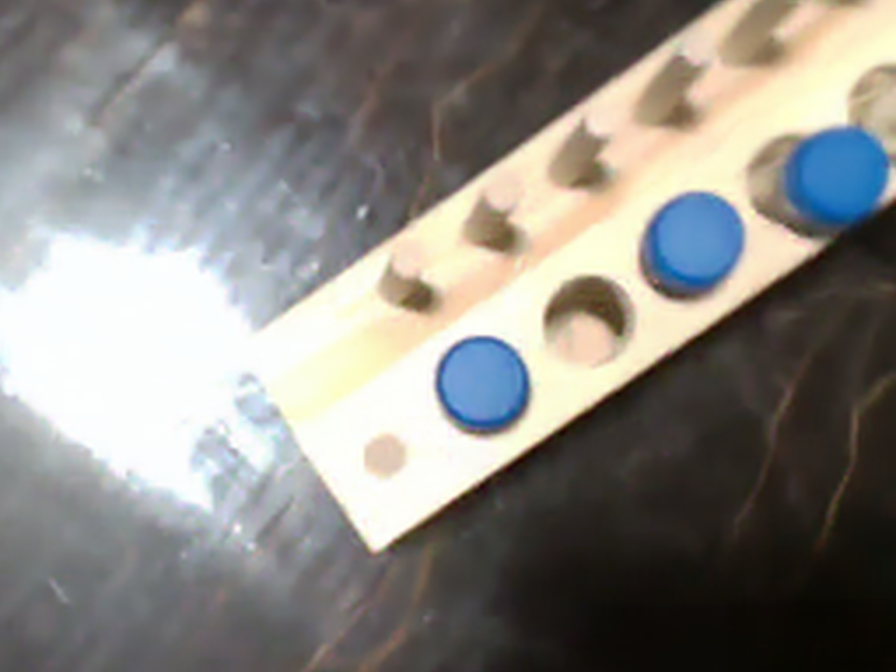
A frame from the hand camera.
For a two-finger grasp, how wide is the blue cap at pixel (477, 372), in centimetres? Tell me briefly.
The estimated width of the blue cap at pixel (477, 372) is 1.9 centimetres.
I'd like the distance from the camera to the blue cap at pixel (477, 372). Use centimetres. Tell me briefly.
Looking through the camera, the blue cap at pixel (477, 372) is about 34.7 centimetres away.
